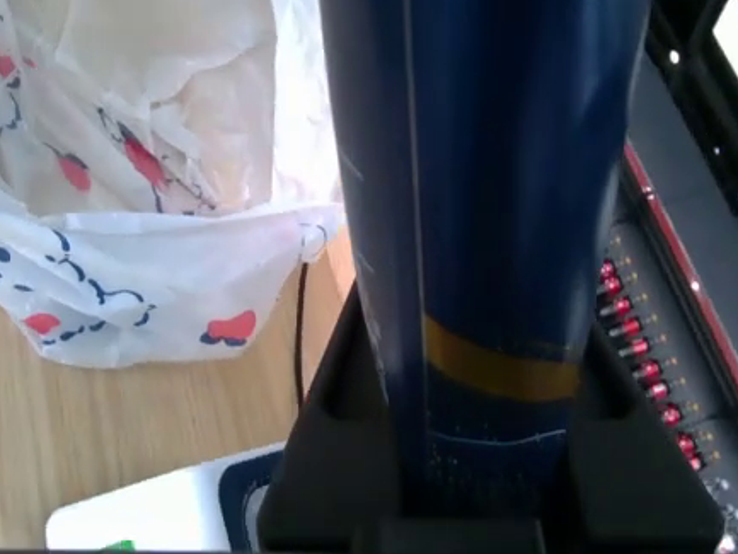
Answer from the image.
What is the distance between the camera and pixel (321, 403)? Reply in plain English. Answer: 8.1 centimeters or so.
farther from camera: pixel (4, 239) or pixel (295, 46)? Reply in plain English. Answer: Pixel (295, 46), by depth.
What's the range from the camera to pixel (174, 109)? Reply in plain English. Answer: Pixel (174, 109) sits about 36.8 centimeters away.
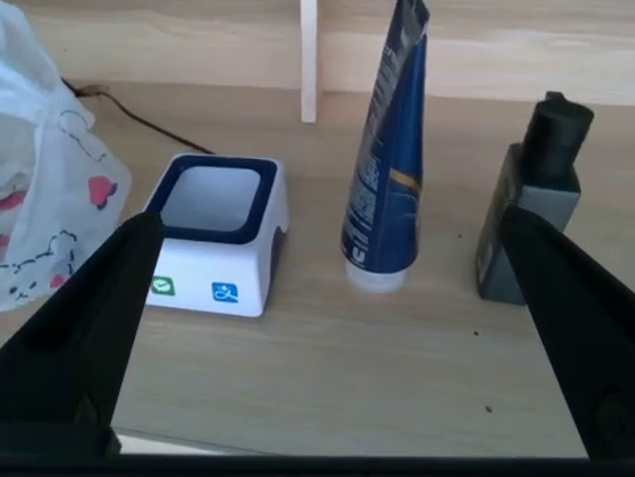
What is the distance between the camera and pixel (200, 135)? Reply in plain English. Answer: 49.6 centimeters or so.
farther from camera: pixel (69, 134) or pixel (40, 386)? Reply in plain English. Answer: Pixel (69, 134), by depth.
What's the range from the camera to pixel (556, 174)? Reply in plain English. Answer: Pixel (556, 174) sits about 25.5 centimeters away.
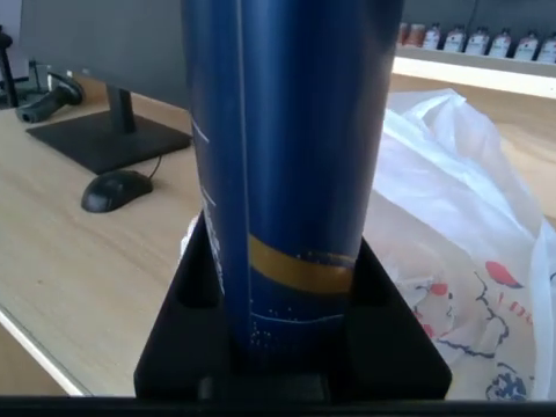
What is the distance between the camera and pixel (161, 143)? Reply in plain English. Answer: 59.0 centimeters or so.
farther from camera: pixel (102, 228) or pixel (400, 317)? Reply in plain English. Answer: Pixel (102, 228), by depth.
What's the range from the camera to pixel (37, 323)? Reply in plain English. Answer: Pixel (37, 323) sits about 27.9 centimeters away.
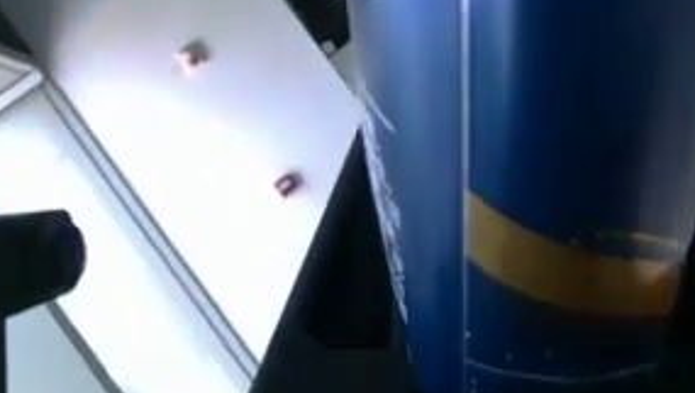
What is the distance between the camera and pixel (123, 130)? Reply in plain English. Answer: 322.7 centimeters or so.
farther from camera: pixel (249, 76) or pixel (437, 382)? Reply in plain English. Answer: Pixel (249, 76), by depth.
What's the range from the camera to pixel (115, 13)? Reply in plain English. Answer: Pixel (115, 13) sits about 323.7 centimeters away.
